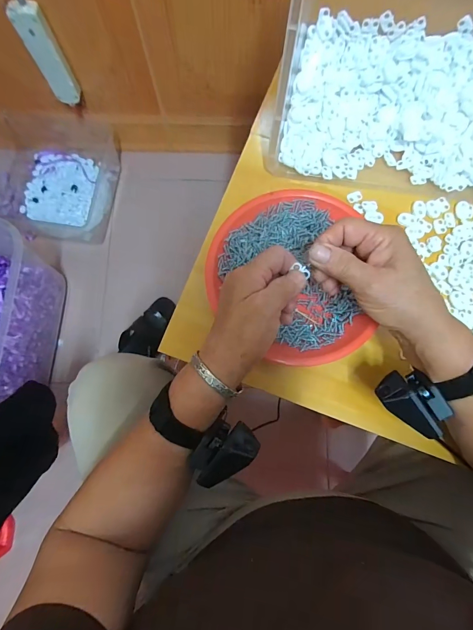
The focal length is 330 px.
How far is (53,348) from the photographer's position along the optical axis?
0.833 m

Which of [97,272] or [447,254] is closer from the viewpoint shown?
[447,254]

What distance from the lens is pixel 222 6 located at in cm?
62.0

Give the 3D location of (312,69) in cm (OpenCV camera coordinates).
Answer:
(8.7, -28.1, 38.3)

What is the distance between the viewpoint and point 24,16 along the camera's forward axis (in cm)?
61.3

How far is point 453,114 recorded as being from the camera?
0.383 meters

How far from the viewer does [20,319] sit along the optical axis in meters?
0.745

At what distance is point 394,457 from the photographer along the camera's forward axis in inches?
16.45

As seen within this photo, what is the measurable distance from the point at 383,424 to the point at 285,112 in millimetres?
374

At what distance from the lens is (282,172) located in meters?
0.404

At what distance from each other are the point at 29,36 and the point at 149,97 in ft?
0.826

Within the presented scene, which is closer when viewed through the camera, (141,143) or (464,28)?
(464,28)

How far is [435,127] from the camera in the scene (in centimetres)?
38.7

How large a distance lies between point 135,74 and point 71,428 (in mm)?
777

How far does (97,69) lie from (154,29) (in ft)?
0.588

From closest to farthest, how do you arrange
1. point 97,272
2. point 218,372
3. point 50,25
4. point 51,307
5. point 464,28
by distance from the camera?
point 218,372
point 464,28
point 50,25
point 51,307
point 97,272

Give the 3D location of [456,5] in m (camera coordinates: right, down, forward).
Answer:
(0.289, -0.406, 0.443)

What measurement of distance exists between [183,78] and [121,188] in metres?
0.348

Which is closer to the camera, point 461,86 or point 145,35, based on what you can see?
point 461,86

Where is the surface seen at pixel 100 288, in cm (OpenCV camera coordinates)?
(-38.2, -7.2, 91.5)

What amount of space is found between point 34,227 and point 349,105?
33.32 inches

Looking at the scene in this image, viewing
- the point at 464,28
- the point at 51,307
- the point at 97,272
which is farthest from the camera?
the point at 97,272

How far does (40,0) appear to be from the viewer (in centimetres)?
60.9
